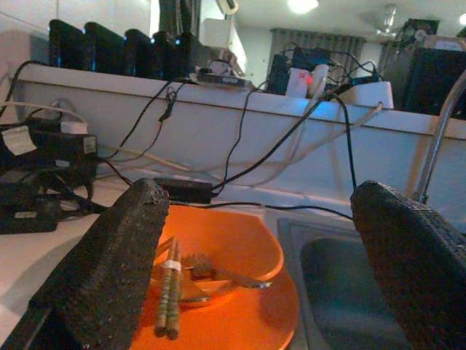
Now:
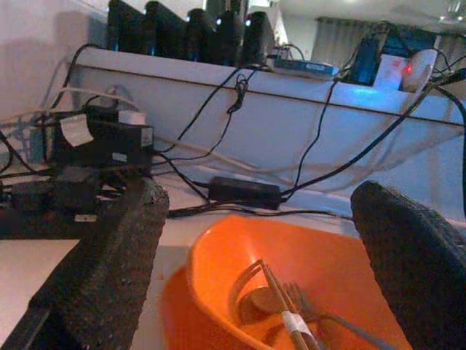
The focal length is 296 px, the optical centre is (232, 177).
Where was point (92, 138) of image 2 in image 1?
[35, 147]
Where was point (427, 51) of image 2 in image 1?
[320, 66]
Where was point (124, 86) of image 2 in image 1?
[68, 99]
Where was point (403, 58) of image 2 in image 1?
[307, 71]
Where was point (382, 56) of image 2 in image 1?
[291, 69]
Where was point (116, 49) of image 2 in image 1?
[59, 66]
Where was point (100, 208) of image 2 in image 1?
[39, 205]
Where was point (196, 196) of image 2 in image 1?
hidden
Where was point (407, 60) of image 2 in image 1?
[310, 73]
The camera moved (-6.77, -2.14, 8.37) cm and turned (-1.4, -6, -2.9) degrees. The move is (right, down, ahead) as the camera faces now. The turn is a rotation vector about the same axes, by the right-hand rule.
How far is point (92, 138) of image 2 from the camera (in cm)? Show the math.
Same point in image 1: (35, 147)
Lens distortion: small
Corrected for the turn = (35, 147) rotated by (1.4, 6, 2.9) degrees = (78, 133)
Shift in x = 78 − 92 = -14 px
Pixels from centre = 78 − 232 = -154 px
Depth = (focal length × move right − pixels from centre × move ahead) ÷ shift = (296 × (-6.77) − (-154) × 8.37) ÷ (-14) = (-2003.92 − (-1288.98)) ÷ (-14) = -714.94 ÷ (-14) = 51.1 cm
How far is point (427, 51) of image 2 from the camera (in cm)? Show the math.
Same point in image 1: (320, 66)
Lens distortion: small
Corrected for the turn = (320, 66) rotated by (1.4, 6, 2.9) degrees = (362, 59)
Shift in x = 362 − 427 = -65 px
Pixels from centre = 362 − 232 = 130 px
Depth = (focal length × move right − pixels from centre × move ahead) ÷ shift = (296 × (-6.77) − 130 × 8.37) ÷ (-65) = (-2003.92 − 1088.1) ÷ (-65) = -3092.02 ÷ (-65) = 47.6 cm
